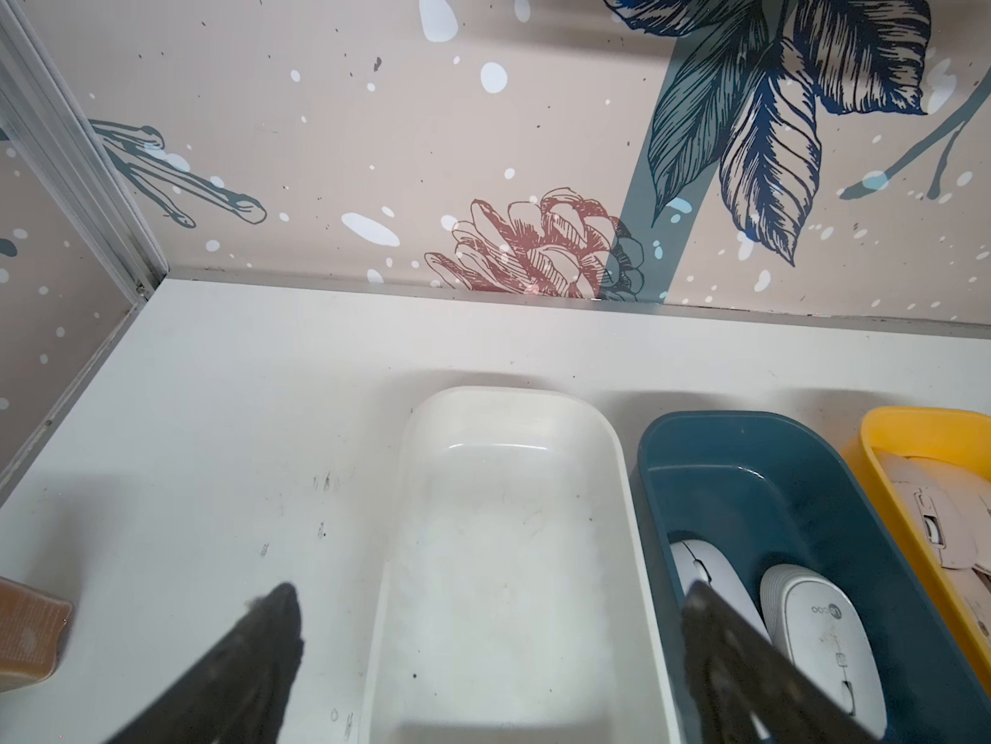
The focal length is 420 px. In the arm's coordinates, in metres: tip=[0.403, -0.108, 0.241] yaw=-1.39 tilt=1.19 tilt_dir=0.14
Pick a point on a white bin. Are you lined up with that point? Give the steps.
White bin: at (515, 397)
Where the gripper would land if lowered vertically: (452, 698)
Error right in the picture ≈ 0.039 m
Error up in the picture ≈ 0.180 m
Picture right, in the arm's axes = (cos(yaw), sin(yaw)) = (cos(-1.39), sin(-1.39)) = (0.180, -0.984)
Picture up, in the arm's axes = (-sin(yaw), cos(yaw)) = (0.984, 0.180)
Move = error right * picture right + error up * picture up = 0.039 * (0.180, -0.984) + 0.180 * (0.984, 0.180) = (0.184, -0.006) m
Target = tip + move = (0.403, -0.108) + (0.184, -0.006) = (0.587, -0.114) m
Length of the move = sqrt(0.184^2 + (-0.006)^2) = 0.184 m
Lined up (within 0.02 m)? 0.184 >= 0.02, so no
